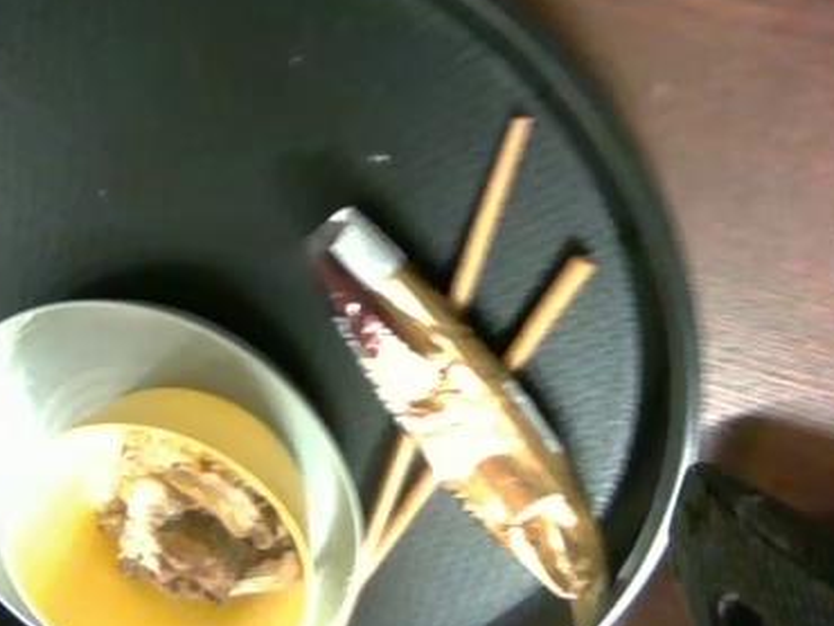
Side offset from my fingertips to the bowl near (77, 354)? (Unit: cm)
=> Roughly 9.7 cm left for the bowl near (77, 354).
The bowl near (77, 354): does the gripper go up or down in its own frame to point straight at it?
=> To aim directly at the bowl near (77, 354), the end effector must shift, in its own frame, down.
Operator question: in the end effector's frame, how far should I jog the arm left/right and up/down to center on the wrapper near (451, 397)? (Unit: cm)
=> Move the gripper 4.3 cm right and 7.8 cm down.
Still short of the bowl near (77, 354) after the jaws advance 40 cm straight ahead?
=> No
